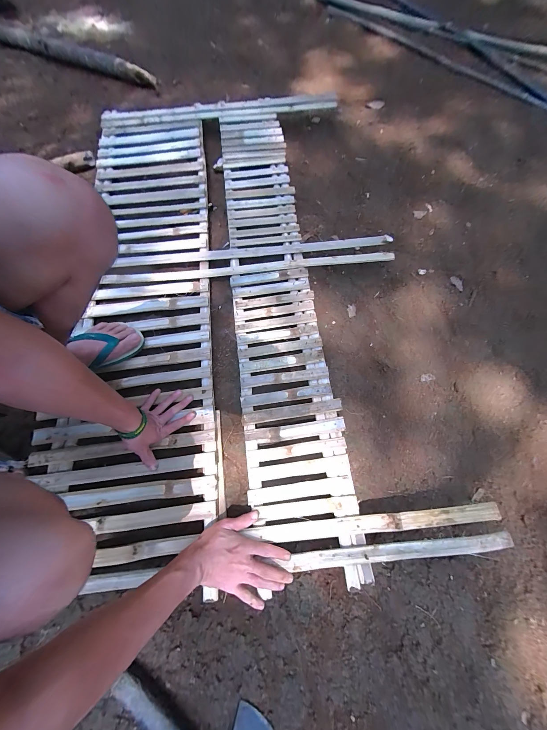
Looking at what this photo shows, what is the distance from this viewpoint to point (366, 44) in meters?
1.19

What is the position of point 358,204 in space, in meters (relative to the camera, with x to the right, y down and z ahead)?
(0.294, -0.547, 0.842)

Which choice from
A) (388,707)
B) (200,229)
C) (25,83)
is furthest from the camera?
(25,83)

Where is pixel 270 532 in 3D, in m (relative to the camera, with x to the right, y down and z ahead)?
(-0.005, 0.320, 0.470)

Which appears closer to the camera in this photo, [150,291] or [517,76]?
[150,291]

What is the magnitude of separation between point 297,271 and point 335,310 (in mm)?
153

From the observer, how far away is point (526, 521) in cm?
51.3

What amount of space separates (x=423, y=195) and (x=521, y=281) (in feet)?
1.42

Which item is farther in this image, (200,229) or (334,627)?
(200,229)

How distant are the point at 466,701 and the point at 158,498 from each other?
2.131 ft

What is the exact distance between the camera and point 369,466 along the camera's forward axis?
1.821ft

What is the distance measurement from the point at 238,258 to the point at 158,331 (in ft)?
1.01

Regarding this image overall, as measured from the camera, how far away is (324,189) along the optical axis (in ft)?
2.86

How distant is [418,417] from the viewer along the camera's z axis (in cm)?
59.5

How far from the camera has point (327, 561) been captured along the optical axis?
44.4 cm

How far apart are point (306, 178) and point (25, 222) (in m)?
0.88

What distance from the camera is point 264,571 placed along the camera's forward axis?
43.0 cm

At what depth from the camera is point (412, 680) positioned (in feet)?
1.38

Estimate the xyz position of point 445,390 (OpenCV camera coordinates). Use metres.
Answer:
(0.436, 0.064, 0.613)

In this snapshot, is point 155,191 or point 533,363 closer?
point 533,363

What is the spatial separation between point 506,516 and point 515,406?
26.1 cm

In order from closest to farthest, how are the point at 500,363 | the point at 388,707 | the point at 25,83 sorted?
the point at 388,707 < the point at 500,363 < the point at 25,83

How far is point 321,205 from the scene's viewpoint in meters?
0.85
